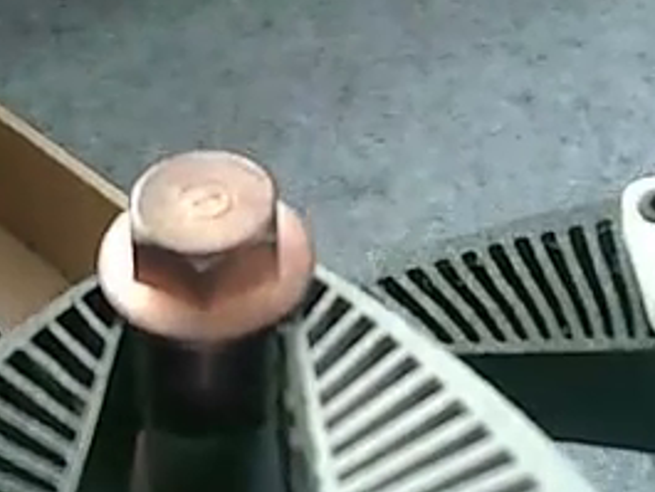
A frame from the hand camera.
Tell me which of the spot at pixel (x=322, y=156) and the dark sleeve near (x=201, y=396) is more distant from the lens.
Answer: the spot at pixel (x=322, y=156)
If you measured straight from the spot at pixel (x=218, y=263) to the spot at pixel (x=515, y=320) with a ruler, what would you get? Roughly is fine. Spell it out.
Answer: five centimetres
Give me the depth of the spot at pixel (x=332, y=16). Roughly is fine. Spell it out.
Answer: fifty centimetres
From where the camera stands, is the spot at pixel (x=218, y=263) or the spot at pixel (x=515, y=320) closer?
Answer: the spot at pixel (x=218, y=263)
